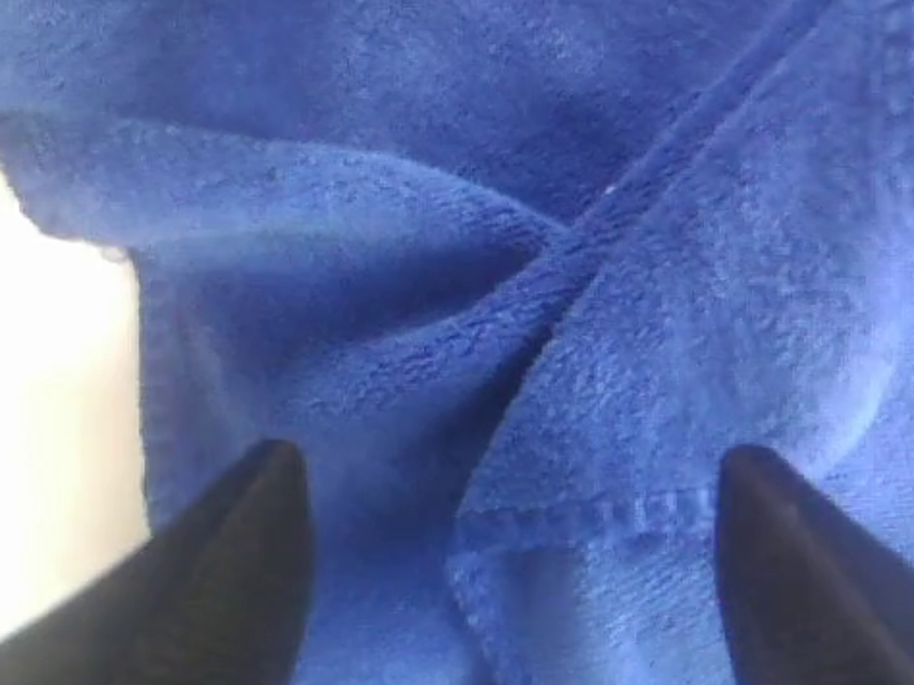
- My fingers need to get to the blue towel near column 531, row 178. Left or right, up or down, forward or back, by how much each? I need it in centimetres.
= right 0.3 / up 3.0 / forward 5.9
